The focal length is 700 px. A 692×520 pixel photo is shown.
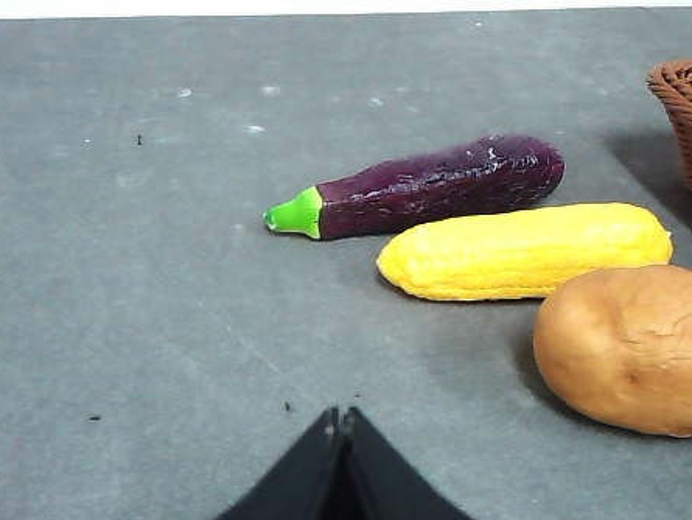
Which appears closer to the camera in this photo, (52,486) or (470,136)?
(52,486)

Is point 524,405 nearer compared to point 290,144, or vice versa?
point 524,405

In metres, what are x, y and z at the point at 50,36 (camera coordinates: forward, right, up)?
(0.629, -0.259, 0.196)

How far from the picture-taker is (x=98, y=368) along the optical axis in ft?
0.946

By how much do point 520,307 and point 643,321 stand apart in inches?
3.67

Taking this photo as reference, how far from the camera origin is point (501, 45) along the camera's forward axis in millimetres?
650

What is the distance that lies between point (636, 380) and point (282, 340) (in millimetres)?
143

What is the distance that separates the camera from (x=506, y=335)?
0.317m

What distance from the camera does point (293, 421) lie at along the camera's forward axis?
0.269 m

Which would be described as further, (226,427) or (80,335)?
(80,335)

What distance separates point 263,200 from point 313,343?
0.128 metres

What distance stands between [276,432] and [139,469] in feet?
0.165

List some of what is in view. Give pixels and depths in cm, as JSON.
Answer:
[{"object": "potato", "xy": [672, 347], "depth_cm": 23.8}, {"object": "eggplant", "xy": [431, 182], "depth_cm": 37.6}, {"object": "yellow corn cob", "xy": [524, 251], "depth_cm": 31.9}]

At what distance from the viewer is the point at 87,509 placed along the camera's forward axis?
0.764 ft

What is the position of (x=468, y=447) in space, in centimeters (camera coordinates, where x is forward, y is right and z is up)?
(26.1, 4.6, -7.0)

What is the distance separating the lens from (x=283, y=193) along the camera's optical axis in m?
0.414

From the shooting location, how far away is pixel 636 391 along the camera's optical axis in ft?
0.804

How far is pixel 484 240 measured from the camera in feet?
1.054
